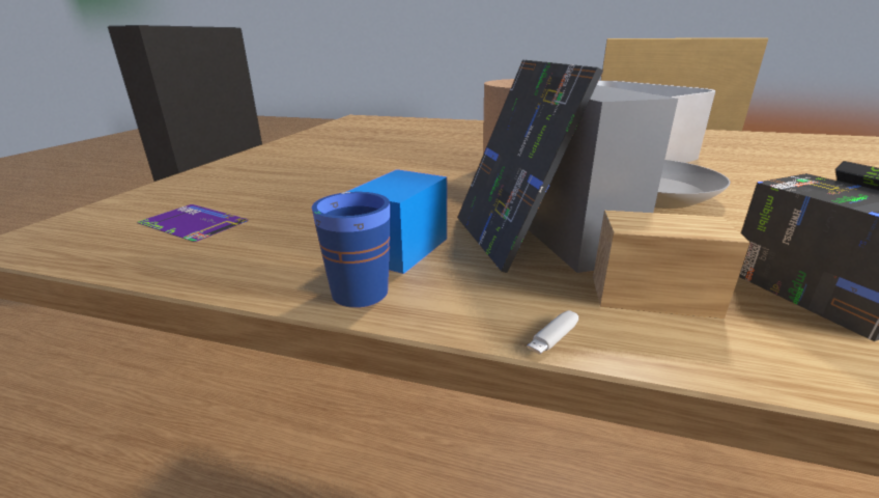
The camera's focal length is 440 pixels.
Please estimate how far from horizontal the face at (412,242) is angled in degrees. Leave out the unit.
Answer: 90
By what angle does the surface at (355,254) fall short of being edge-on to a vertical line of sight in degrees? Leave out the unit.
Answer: 4
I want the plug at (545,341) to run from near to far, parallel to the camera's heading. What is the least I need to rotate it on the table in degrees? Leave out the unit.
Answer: 43
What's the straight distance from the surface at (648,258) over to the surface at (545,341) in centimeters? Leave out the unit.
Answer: 7.9
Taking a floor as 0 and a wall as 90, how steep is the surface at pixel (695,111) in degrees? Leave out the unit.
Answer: 90
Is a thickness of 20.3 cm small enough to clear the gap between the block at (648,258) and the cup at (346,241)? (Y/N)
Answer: N
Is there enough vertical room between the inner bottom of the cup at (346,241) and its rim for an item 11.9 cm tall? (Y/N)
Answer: N
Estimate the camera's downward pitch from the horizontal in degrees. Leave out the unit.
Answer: 26
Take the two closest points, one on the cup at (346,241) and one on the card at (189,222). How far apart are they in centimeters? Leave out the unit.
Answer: 14.9
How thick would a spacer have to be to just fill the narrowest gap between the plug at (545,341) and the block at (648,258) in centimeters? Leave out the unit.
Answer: 2.6
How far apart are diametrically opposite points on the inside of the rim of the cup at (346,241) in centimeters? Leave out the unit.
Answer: 3.9
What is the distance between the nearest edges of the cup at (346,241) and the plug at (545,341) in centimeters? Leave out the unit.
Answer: 9.6
